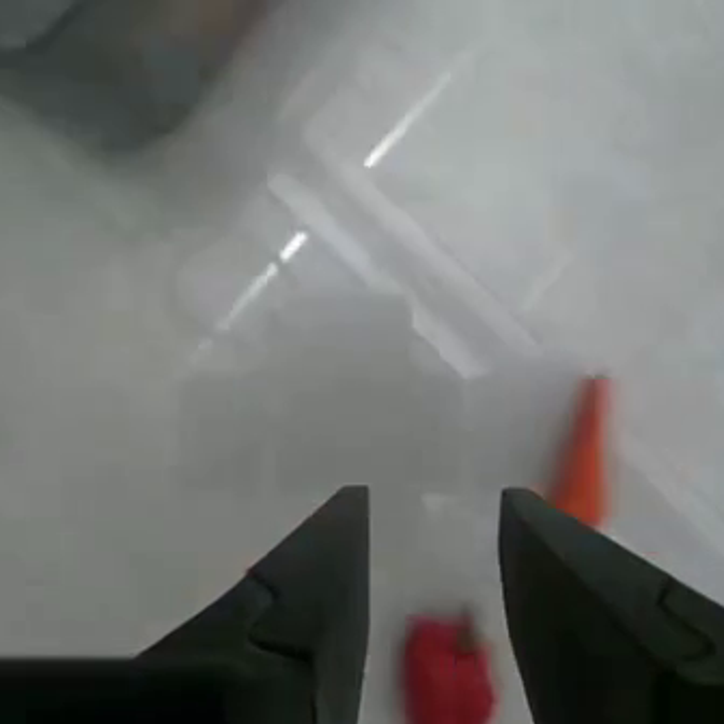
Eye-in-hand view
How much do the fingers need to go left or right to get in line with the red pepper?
The side-to-side move that centers the gripper on the red pepper is 1.0 centimetres right.
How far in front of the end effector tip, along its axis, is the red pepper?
Along where the gripper points, the separation between its tips and the red pepper is 5.0 centimetres.
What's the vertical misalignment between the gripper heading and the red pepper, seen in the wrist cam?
Measured in the wrist cam image, the red pepper's vertical distance from the end effector's aim line is 8.5 centimetres down.
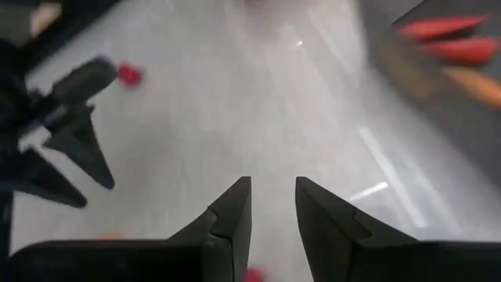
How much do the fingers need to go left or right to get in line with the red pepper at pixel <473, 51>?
The side-to-side move that centers the gripper on the red pepper at pixel <473, 51> is 15.0 centimetres right.
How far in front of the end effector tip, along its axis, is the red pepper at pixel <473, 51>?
Along where the gripper points, the separation between its tips and the red pepper at pixel <473, 51> is 9.8 centimetres.
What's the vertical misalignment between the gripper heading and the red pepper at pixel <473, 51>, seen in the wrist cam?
Measured in the wrist cam image, the red pepper at pixel <473, 51>'s vertical distance from the end effector's aim line is 5.3 centimetres up.
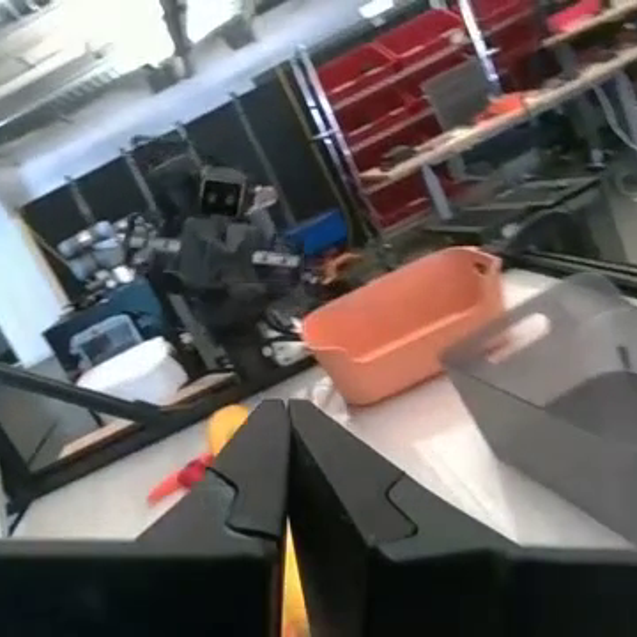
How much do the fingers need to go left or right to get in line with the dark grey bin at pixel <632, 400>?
The side-to-side move that centers the gripper on the dark grey bin is 26.8 centimetres right.
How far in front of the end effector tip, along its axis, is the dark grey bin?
Along where the gripper points, the separation between its tips and the dark grey bin is 26.0 centimetres.
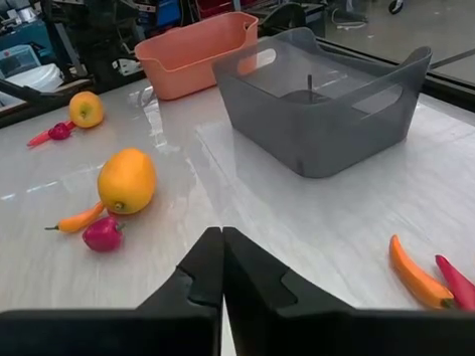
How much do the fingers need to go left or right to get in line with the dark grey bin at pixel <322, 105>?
The side-to-side move that centers the gripper on the dark grey bin is 8.9 centimetres right.
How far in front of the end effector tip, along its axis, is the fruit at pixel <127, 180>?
Along where the gripper points, the separation between its tips and the fruit at pixel <127, 180> is 19.2 centimetres.
